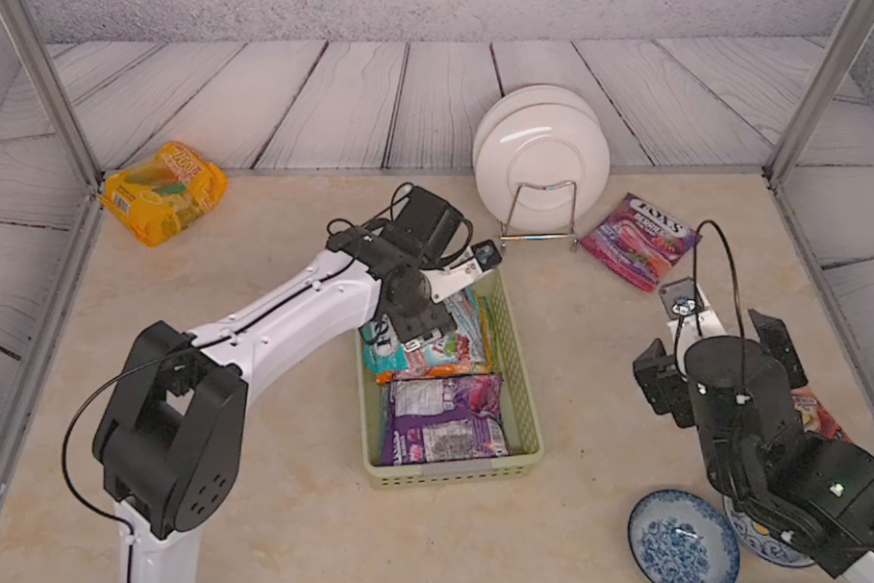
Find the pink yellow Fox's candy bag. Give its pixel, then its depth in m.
(486, 367), 0.947 m
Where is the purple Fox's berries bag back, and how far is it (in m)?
(429, 418), 0.886 m
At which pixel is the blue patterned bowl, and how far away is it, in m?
(681, 544), 0.833 m
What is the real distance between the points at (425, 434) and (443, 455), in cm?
3.4
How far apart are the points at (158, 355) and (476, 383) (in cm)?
49.8
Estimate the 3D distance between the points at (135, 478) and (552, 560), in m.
0.518
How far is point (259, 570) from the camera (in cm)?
83.0
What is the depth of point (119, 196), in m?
1.129
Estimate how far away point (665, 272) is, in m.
1.087
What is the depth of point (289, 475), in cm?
89.6
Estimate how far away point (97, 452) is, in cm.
52.9
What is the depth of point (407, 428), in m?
0.883
